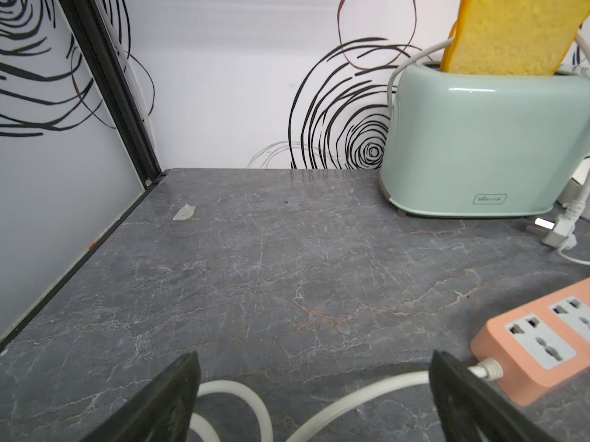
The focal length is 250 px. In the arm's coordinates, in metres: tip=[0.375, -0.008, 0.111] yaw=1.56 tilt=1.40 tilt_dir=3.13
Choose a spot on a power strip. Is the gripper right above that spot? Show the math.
Power strip: pixel (550, 338)
Spot straight below the gripper: (310, 437)
Error right in the picture ~ 0.181 m
Error up in the picture ~ 0.056 m
Picture right, in the arm's axes = (cos(yaw), sin(yaw)) = (cos(1.56), sin(1.56)) = (0.011, 1.000)
Picture up, in the arm's axes = (-sin(yaw), cos(yaw)) = (-1.000, 0.011)
Move = error right * picture right + error up * picture up = 0.181 * (0.011, 1.000) + 0.056 * (-1.000, 0.011) = (-0.054, 0.182) m
Target = tip + move = (0.375, -0.008) + (-0.054, 0.182) = (0.321, 0.174) m
Distance to move = sqrt((-0.054)**2 + 0.182**2) = 0.190 m
Lined up (within 0.02 m)? 0.190 >= 0.02, so no
